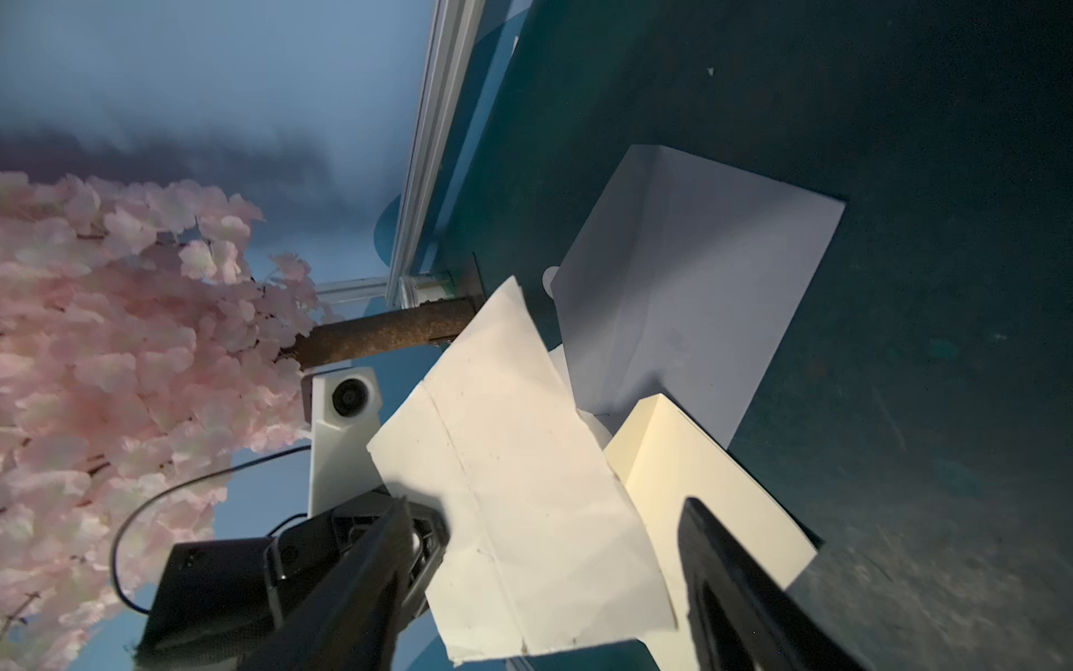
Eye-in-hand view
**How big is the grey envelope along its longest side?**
Roughly 0.208 metres.

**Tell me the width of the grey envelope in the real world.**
0.142 metres

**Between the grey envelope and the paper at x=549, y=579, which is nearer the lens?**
Closer: the paper

